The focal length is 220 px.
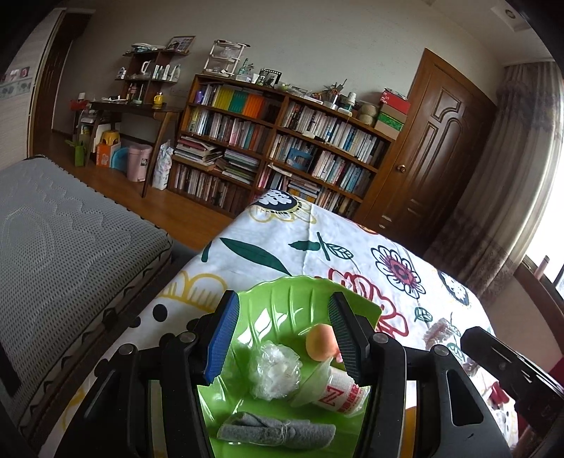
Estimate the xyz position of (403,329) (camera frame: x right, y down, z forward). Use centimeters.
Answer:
(18.5, 14.0, 27.6)

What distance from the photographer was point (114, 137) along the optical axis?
162.5 cm

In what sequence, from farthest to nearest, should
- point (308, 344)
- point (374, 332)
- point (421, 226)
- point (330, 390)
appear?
point (421, 226), point (308, 344), point (330, 390), point (374, 332)

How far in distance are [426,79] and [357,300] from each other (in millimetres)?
1941

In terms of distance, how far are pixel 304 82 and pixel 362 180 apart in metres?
0.884

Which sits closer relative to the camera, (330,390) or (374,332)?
(374,332)

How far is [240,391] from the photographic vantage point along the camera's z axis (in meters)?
0.143

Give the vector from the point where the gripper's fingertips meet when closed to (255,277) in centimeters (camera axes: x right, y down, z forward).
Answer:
(-3.4, 1.4, 13.8)

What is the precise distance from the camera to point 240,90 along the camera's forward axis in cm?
136.1

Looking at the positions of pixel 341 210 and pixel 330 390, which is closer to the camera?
pixel 330 390

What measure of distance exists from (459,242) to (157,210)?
2365mm

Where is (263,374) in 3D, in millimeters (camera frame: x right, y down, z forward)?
(-15, 106, 146)

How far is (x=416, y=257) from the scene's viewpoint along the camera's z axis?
515mm

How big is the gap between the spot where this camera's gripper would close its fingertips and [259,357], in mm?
71

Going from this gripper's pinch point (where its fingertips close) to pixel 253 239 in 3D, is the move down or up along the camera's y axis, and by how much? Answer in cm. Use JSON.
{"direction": "up", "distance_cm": 3.3}

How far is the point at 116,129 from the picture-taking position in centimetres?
173.7

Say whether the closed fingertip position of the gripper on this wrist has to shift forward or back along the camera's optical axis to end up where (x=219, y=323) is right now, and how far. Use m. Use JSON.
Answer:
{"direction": "back", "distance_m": 0.047}

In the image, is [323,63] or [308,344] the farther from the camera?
[323,63]

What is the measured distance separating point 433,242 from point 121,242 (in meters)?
2.067

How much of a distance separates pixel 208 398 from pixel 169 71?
7.506ft

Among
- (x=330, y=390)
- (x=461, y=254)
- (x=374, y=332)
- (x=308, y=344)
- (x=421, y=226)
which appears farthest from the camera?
(x=421, y=226)

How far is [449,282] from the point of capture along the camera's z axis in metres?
0.477

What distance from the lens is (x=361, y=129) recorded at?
52.46 inches

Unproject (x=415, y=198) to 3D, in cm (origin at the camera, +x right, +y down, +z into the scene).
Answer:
(114.1, -34.7, 159.8)

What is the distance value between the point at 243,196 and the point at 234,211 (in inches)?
6.06

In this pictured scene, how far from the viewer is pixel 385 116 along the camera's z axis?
123.0cm

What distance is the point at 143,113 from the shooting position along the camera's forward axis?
1229 mm
